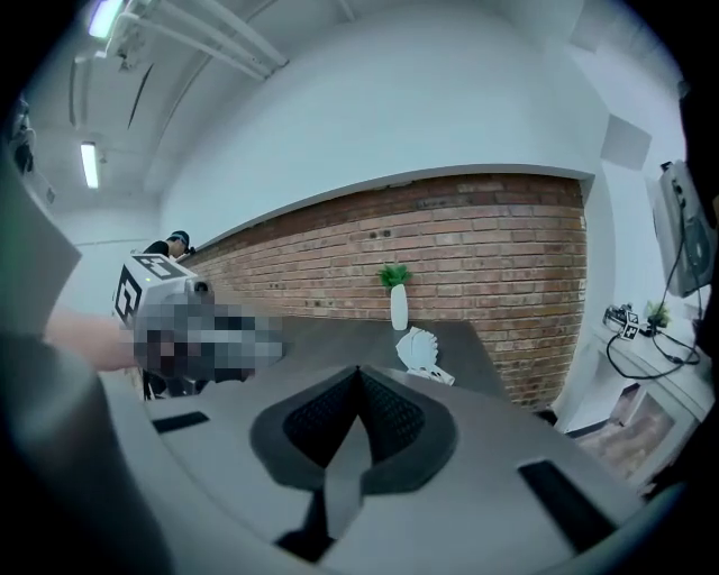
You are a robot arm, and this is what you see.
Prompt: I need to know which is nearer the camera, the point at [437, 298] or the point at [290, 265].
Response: The point at [437, 298]

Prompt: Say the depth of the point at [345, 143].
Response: 67.4cm

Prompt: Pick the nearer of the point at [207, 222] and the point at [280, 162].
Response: The point at [280, 162]

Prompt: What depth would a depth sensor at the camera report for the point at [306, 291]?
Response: 105.0cm

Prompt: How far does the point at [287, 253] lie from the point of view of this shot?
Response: 106.5cm

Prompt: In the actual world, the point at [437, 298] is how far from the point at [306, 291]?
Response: 76.9cm

